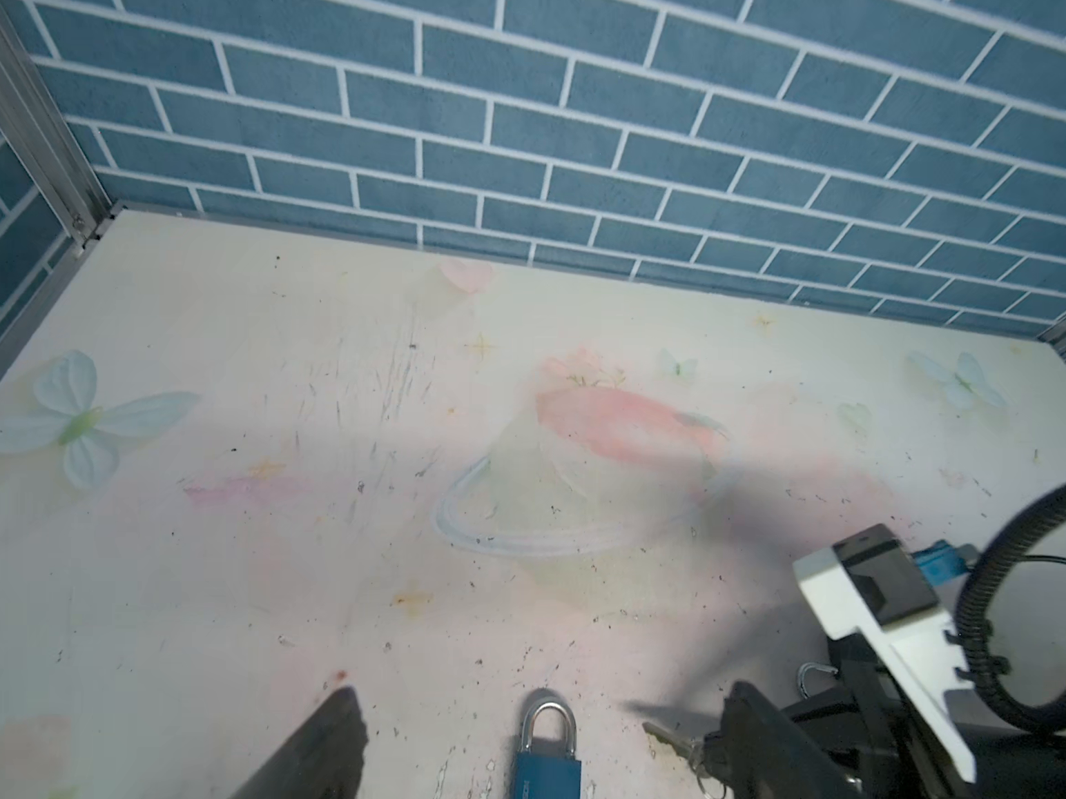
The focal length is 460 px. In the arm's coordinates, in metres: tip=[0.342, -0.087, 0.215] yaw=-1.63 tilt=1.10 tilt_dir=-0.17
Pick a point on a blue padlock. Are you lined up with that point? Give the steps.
Blue padlock: pixel (554, 776)
Where the gripper would land if it went straight down: (451, 762)
Gap right in the picture: about 0.055 m
Gap up in the picture: about -0.006 m
Picture right, in the arm's axes = (cos(yaw), sin(yaw)) = (cos(-1.63), sin(-1.63)) = (-0.059, -0.998)
Picture up, in the arm's axes = (-sin(yaw), cos(yaw)) = (0.998, -0.059)
Move = gap right * picture right + gap up * picture up = 0.055 * (-0.059, -0.998) + (-0.006) * (0.998, -0.059) = (-0.009, -0.055) m
Goal = tip + move = (0.342, -0.087) + (-0.009, -0.055) = (0.333, -0.142) m
Distance to move = sqrt((-0.009)^2 + (-0.055)^2) = 0.056 m
Lined up (within 0.02 m)? 0.056 >= 0.02, so no
